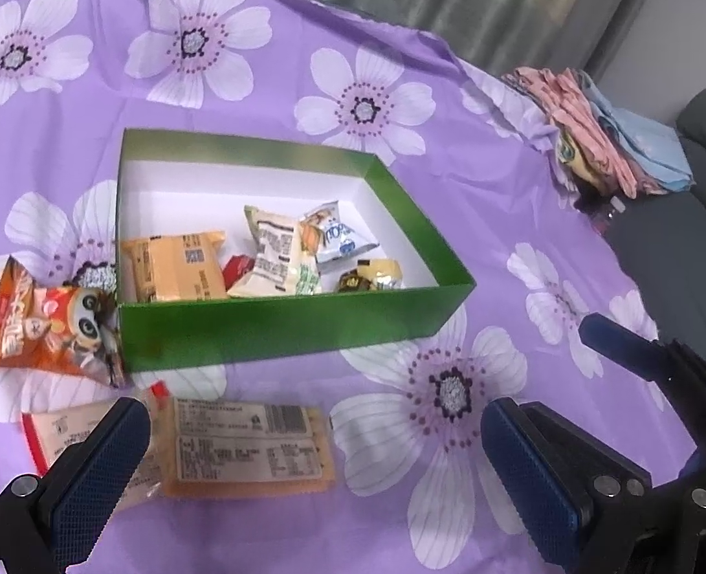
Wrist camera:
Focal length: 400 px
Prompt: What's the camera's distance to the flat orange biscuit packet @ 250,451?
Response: Around 20.4 centimeters

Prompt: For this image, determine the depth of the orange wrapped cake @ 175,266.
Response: Around 25.5 centimeters

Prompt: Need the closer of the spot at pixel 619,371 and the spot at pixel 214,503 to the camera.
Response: The spot at pixel 214,503

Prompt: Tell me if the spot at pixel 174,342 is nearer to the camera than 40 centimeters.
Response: Yes

